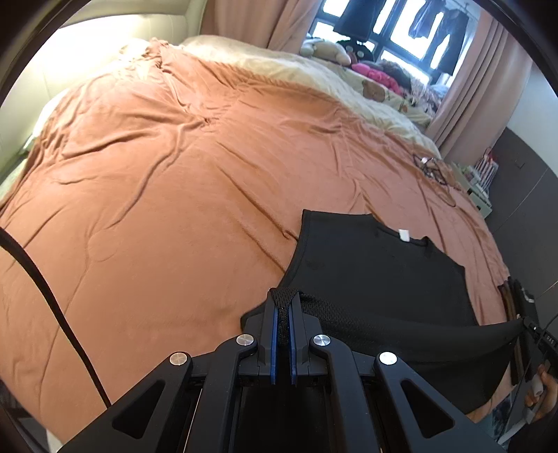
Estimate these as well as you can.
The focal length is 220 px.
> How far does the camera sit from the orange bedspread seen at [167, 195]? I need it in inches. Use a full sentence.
The distance from the camera to the orange bedspread seen at [167, 195] comes out to 11.5 in.
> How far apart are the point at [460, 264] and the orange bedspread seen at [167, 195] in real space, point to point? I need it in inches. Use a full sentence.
The Euclidean distance from the point at [460, 264] to the orange bedspread seen at [167, 195] measures 26.7 in.
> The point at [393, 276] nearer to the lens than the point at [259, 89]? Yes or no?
yes
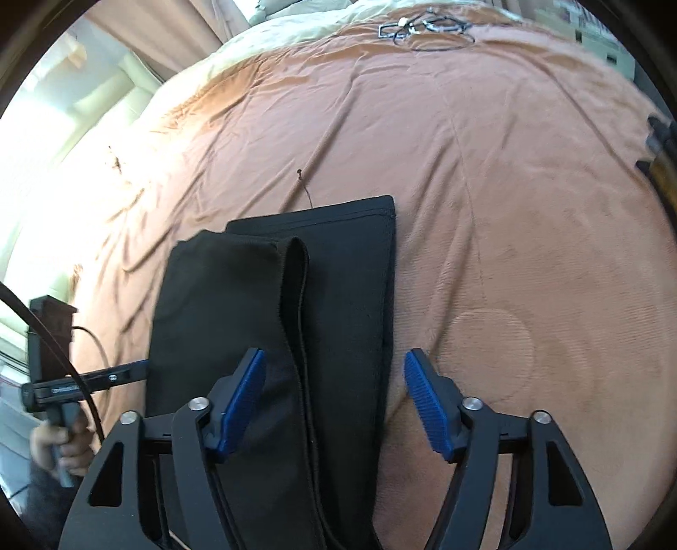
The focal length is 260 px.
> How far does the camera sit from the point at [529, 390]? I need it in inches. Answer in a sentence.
The distance from the camera to the point at [529, 390] comes out to 6.6 in.
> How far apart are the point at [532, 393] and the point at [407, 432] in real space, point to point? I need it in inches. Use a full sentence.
The Euclidean distance from the point at [532, 393] to the point at [407, 432] measures 4.5 in.
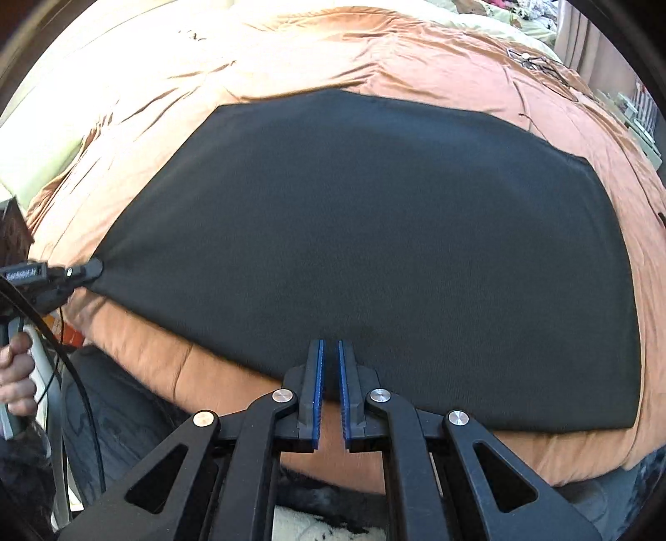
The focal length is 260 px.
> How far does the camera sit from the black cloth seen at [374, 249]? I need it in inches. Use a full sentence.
The distance from the camera to the black cloth seen at [374, 249] comes out to 6.3 in.
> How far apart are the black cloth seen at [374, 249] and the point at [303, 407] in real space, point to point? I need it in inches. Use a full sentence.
The Euclidean distance from the black cloth seen at [374, 249] to the point at [303, 407] measures 4.3 in.
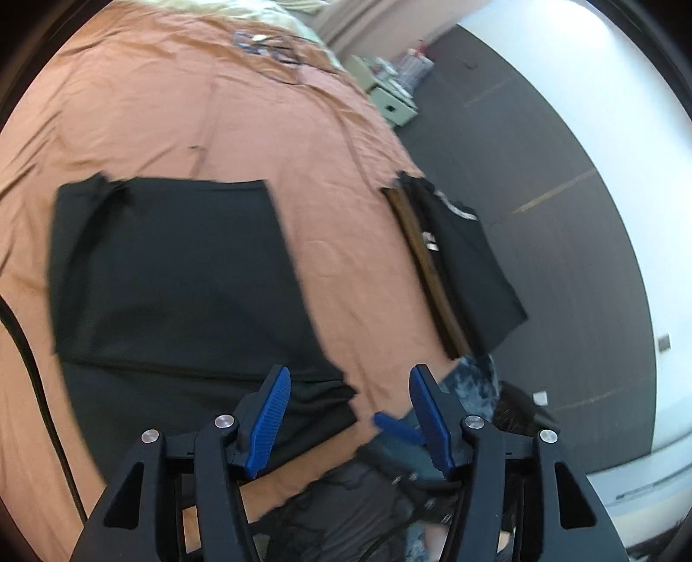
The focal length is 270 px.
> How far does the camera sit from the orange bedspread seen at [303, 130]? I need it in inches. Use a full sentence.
The distance from the camera to the orange bedspread seen at [303, 130] comes out to 16.6 in.
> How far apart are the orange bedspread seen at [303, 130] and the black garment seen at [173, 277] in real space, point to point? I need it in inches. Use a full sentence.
The Euclidean distance from the orange bedspread seen at [303, 130] to the black garment seen at [173, 277] measures 15.0 in.
